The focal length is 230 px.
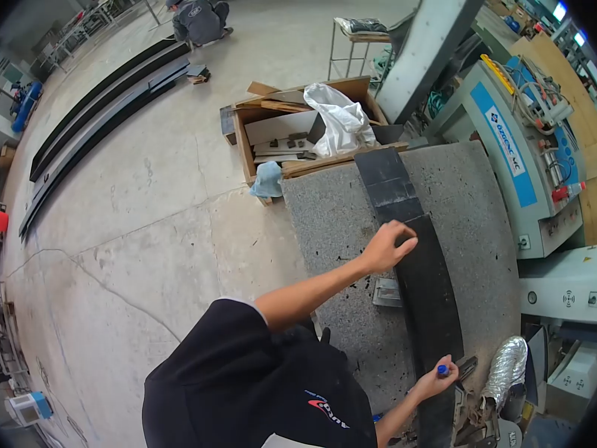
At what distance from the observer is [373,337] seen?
0.637 meters

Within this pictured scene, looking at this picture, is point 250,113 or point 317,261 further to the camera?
point 250,113

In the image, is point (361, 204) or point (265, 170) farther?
point (265, 170)

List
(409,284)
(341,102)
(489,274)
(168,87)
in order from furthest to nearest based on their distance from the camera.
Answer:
(168,87) → (341,102) → (489,274) → (409,284)

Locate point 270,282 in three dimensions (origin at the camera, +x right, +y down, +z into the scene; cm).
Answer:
(-17.2, 35.8, 137.3)

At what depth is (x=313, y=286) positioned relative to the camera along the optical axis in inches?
16.05

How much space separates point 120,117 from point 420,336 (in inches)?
120.35

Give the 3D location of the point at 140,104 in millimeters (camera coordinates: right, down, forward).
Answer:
(-1671, -1296, 1764)

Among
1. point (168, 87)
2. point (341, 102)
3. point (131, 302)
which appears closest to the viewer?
point (341, 102)

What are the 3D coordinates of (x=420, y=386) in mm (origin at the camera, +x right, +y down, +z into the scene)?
(294, 379, 382)

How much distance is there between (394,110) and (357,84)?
264 millimetres

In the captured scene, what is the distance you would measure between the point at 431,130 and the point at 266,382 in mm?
1634

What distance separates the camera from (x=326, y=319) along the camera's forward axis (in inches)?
25.78

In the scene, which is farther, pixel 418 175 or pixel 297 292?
pixel 418 175

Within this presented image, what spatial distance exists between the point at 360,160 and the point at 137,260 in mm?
1723

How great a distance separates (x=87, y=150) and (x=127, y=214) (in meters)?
1.599

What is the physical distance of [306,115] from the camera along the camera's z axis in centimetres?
118.8

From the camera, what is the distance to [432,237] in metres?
0.589

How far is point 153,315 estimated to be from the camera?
53.99 inches

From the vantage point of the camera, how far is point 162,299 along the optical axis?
1.388 meters

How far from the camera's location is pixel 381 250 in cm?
43.7

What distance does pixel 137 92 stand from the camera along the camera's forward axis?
1.600 metres

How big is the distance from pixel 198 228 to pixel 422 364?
1.480 meters
